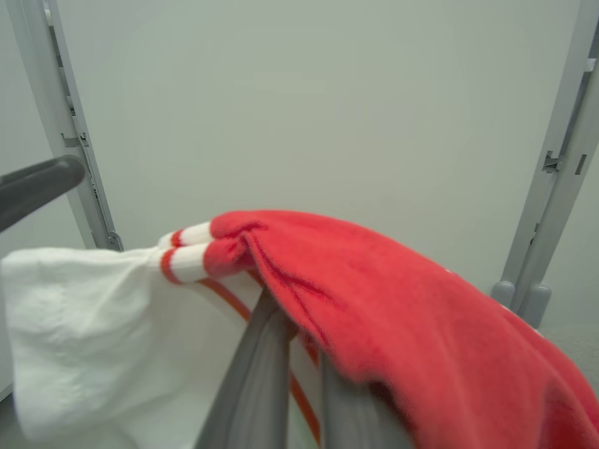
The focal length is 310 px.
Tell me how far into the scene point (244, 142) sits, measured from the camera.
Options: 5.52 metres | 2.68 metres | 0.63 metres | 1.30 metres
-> 0.63 metres
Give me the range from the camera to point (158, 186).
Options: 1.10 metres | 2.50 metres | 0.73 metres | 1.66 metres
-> 0.73 metres
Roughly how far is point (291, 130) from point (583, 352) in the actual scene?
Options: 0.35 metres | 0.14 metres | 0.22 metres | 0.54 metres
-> 0.54 metres
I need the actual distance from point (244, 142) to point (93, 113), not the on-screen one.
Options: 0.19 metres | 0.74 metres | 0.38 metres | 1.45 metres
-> 0.38 metres
